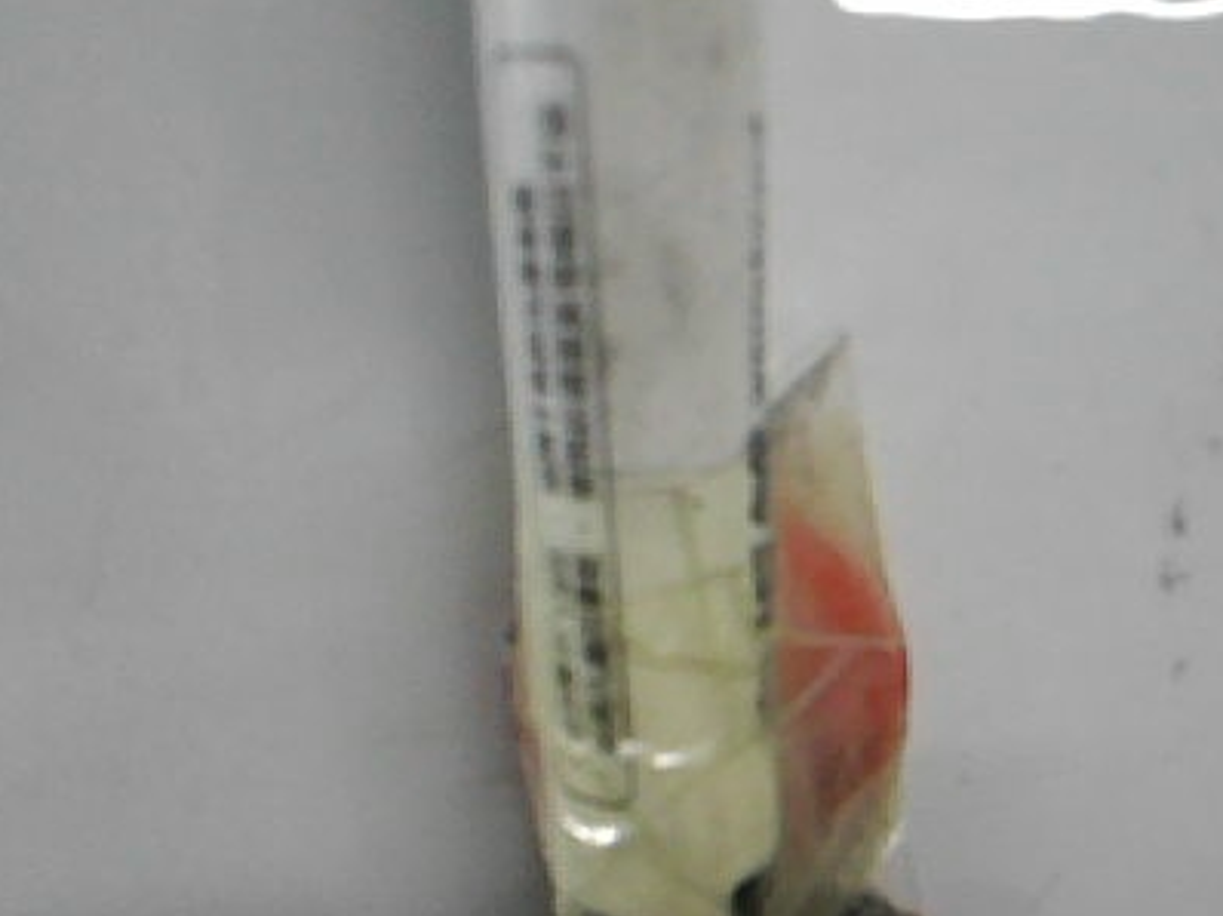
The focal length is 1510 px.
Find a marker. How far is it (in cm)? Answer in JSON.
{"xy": [619, 72], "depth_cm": 8.1}
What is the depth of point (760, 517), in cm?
9.4
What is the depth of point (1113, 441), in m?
0.12
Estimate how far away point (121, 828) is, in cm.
12.0
